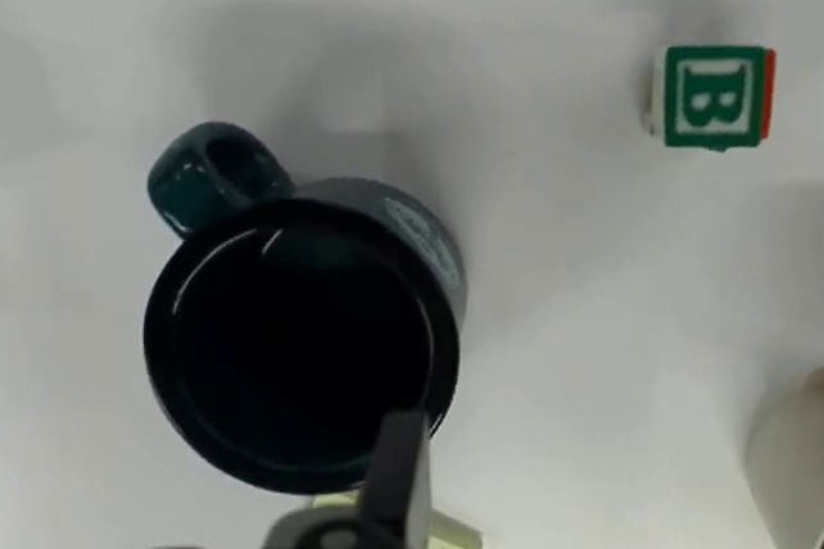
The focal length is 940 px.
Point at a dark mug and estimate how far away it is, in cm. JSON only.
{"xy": [306, 298], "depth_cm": 38.2}
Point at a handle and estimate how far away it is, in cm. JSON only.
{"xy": [214, 173], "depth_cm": 30.6}
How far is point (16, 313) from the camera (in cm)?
40.3
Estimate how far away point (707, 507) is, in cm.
41.7
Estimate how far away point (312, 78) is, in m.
0.368
